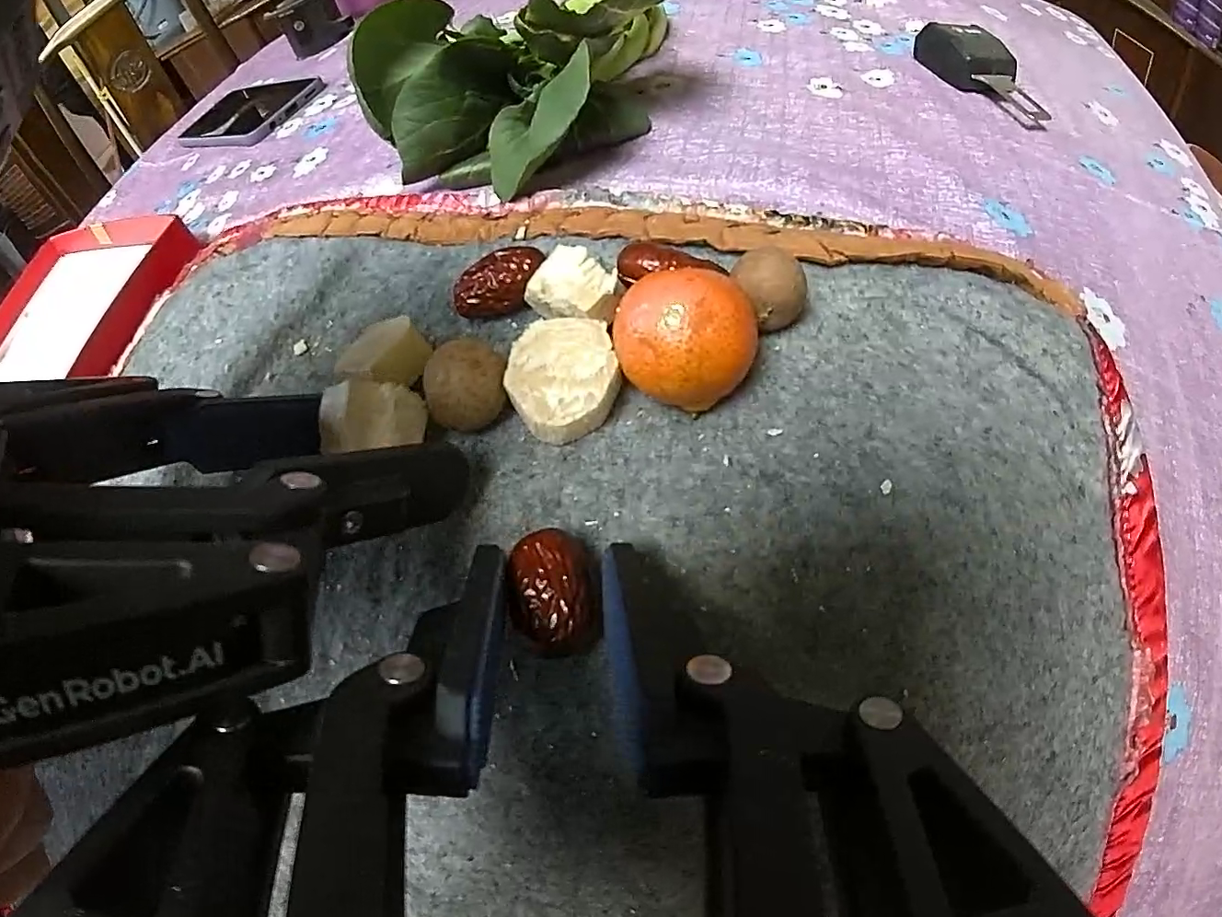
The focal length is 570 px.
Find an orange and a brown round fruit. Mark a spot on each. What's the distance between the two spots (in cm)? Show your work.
Orange: at (685, 337), depth ≈ 11.9 cm
Brown round fruit: at (461, 375), depth ≈ 13.9 cm
Difference in the image plane ≈ 5.2 cm
Depth difference = 13.9 − 11.9 = 2.0 cm
Distance = √(difference in the image plane² + depth difference²) = √(5.2² + 2.0²) = 5.6 cm
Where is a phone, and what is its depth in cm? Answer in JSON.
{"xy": [251, 112], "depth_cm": 34.5}
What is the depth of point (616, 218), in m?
0.173
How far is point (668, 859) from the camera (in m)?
0.090
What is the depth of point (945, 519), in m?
0.109
